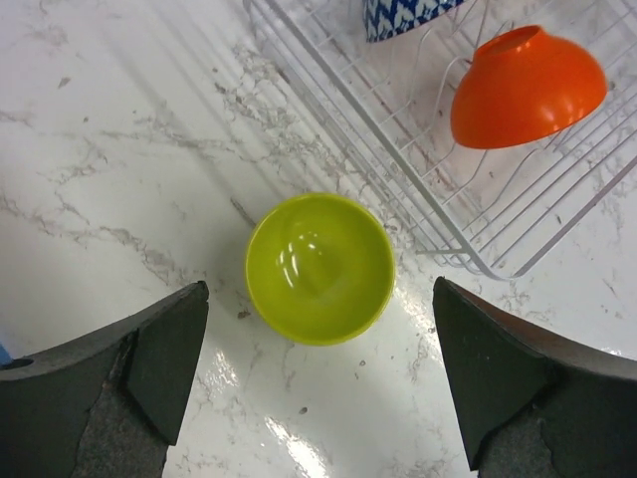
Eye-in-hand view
width of the lime green bowl at pixel 319,267 in scene: 10.8 centimetres
the lime green bowl at pixel 319,267 depth (from camera): 32.8 centimetres
